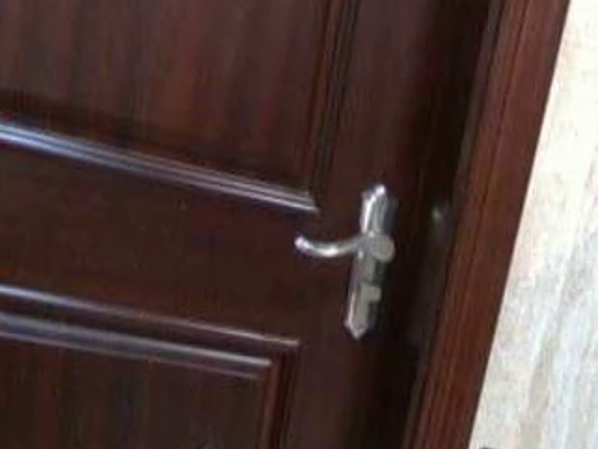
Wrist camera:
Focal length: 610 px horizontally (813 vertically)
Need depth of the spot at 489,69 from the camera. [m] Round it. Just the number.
0.65
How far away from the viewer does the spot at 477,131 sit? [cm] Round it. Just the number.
65
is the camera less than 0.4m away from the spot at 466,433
no
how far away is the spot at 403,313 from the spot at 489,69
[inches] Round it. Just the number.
10
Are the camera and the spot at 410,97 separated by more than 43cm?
yes
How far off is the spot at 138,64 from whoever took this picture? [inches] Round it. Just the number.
27
